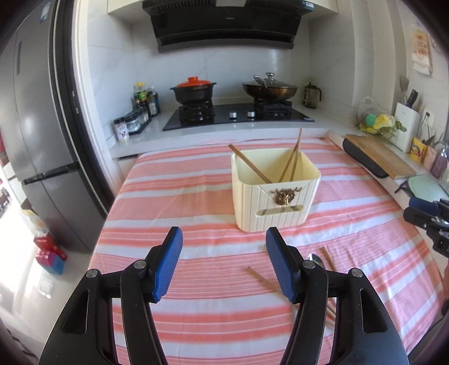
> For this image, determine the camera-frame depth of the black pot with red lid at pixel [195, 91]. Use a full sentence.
The camera is separated from the black pot with red lid at pixel [195, 91] by 75.9 cm.
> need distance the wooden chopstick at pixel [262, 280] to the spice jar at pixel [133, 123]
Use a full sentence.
The actual distance between the wooden chopstick at pixel [262, 280] and the spice jar at pixel [133, 123] is close to 81.7 cm.
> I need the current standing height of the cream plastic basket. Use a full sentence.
As it sits, the cream plastic basket is 12.0 cm tall.
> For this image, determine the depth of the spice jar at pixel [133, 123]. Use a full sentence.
The depth at the spice jar at pixel [133, 123] is 71.7 cm.
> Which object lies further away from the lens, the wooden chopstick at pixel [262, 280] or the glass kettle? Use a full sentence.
For the wooden chopstick at pixel [262, 280] versus the glass kettle, the deeper object is the glass kettle.
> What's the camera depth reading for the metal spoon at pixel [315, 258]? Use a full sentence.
The estimated depth of the metal spoon at pixel [315, 258] from the camera is 25.9 cm.
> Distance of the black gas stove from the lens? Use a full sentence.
The photo places the black gas stove at a depth of 83.7 cm.
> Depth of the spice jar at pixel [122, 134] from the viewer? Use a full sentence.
The estimated depth of the spice jar at pixel [122, 134] from the camera is 66.9 cm.
